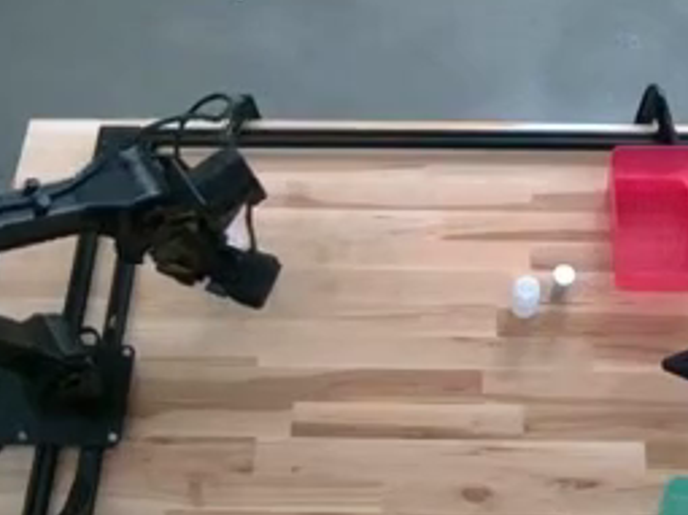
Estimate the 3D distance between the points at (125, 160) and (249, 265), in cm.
19.5
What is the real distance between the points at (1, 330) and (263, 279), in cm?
26.3
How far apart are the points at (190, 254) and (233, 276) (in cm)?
5.8
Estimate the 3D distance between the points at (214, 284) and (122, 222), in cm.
20.1
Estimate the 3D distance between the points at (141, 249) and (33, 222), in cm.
23.4
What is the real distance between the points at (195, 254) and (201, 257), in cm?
1.3
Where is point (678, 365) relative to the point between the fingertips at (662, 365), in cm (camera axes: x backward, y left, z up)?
1.0, -1.4, 0.1
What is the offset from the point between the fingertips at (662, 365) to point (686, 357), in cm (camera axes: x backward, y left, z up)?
0.7, -2.3, 0.9
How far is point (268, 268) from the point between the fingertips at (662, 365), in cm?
43.4
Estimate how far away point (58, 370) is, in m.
0.900
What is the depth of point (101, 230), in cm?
78.6
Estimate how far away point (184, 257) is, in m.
0.904
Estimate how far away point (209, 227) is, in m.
0.928
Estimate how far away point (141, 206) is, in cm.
78.8
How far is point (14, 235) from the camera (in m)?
0.729
